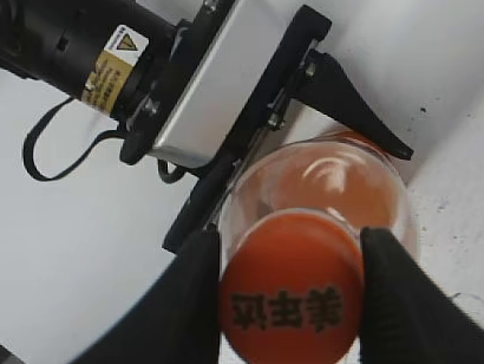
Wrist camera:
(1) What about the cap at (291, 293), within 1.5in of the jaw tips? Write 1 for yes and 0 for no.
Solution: 1
